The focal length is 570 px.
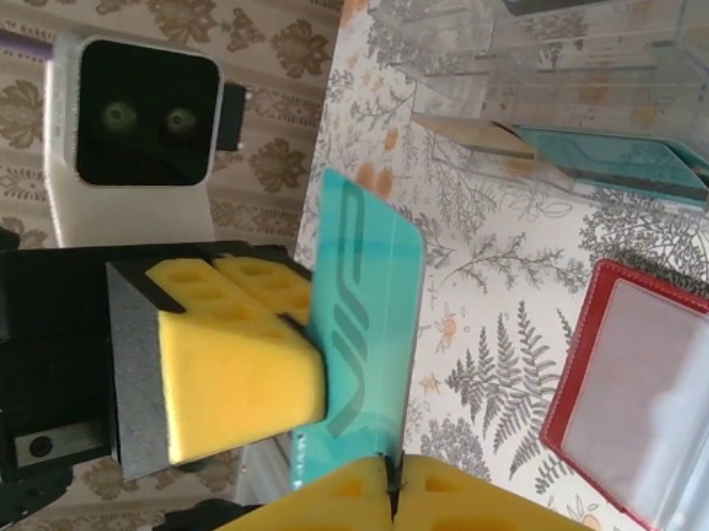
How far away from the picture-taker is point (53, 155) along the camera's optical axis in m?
0.166

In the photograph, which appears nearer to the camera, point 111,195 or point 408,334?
point 408,334

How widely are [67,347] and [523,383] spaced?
9.47 inches

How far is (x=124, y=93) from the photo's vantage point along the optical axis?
0.162 metres

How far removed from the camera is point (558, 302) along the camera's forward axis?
0.301 m

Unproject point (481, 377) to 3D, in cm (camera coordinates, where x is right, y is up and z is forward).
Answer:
(8.0, -7.1, 35.2)

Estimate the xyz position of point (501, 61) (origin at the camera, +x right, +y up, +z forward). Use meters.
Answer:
(0.093, 0.128, 0.351)

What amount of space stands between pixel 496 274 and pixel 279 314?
0.237 m

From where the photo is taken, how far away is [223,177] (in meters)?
0.689

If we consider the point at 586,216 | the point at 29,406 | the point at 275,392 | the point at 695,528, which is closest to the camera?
the point at 275,392

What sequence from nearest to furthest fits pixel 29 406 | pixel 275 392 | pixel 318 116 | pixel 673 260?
pixel 275 392 → pixel 29 406 → pixel 673 260 → pixel 318 116

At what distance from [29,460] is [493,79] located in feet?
1.048

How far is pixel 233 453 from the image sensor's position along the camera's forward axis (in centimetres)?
78.6

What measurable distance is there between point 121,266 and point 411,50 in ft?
1.242

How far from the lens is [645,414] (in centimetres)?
23.9

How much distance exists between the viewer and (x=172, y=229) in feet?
0.594

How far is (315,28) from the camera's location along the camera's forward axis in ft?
2.249

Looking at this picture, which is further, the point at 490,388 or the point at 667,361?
the point at 490,388

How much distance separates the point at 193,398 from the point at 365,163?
0.428 m

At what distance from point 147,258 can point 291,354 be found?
0.069 metres

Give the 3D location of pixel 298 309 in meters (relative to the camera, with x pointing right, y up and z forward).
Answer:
(-0.014, -0.011, 0.142)

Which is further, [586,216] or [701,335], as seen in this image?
[586,216]

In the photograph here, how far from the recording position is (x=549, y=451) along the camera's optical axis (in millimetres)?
296
